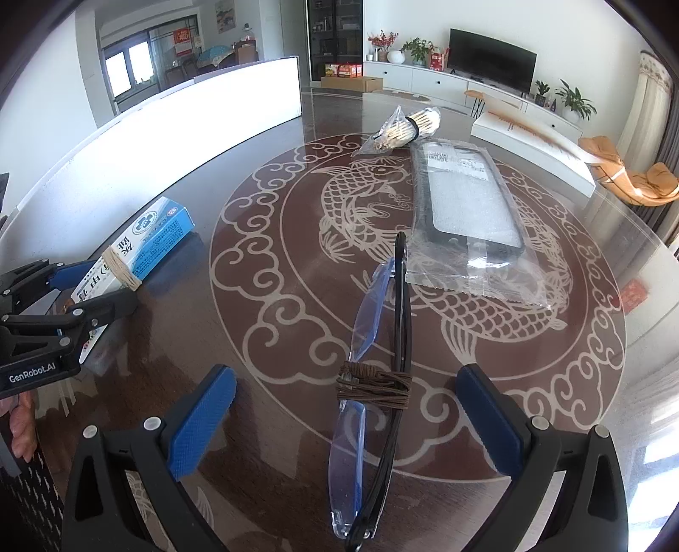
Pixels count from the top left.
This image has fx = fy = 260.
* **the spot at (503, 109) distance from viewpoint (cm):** 28
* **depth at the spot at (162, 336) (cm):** 13
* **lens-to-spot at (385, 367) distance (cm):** 12
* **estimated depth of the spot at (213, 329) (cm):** 13
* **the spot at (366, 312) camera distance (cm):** 13
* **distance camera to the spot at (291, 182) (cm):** 21
